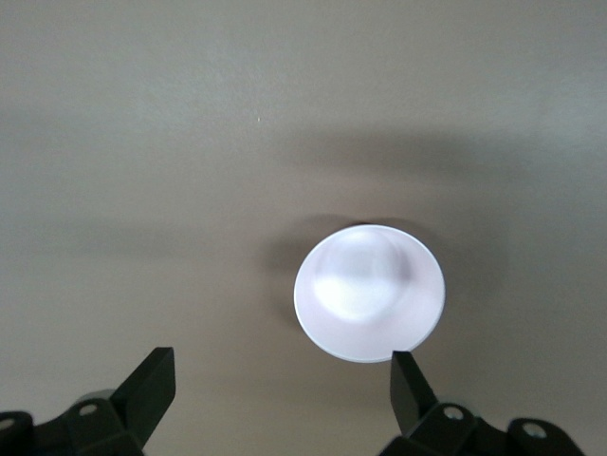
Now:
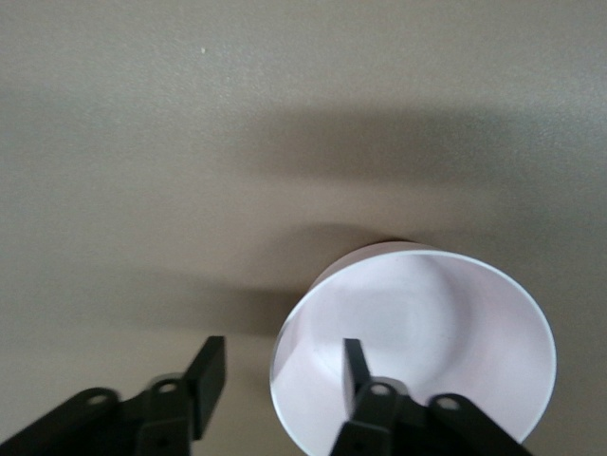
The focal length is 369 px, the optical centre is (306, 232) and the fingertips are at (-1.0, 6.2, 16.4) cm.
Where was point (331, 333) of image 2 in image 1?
[326, 276]
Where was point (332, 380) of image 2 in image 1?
[324, 305]
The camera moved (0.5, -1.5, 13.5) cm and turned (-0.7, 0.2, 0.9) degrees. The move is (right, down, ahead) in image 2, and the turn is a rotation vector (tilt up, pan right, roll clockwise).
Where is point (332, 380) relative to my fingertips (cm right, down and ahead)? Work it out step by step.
In image 1: (324, 305)
Lens distortion: small
With the camera's turn undone = (324, 305) rotated by (0.7, -0.2, -0.9) degrees = (324, 300)
Disparity in y = 300 - 380 = -80 px
Pixels from centre = 300 - 232 = 68 px
Depth = (focal length · move down - pixels from centre · move ahead) / disparity = (369 · (-1.5) - 68 · 13.5) / (-80) = (-553.5 - 918) / (-80) = -1471.5 / (-80) = 18.4 cm
Right of the camera = (x - centre x) · depth / focal length = (332 - 306) · 18.4 / 369 = 1.3 cm
Down from the camera = (y - centre y) · depth / focal length = (380 - 232) · 18.4 / 369 = 7.4 cm
From the fingertips = (right, down, depth) - fingertips = (1.3, 7.4, 18.4) - (-1.0, 6.2, 16.4) = (2.3, 1.2, 2.0) cm
Between the fingers? no
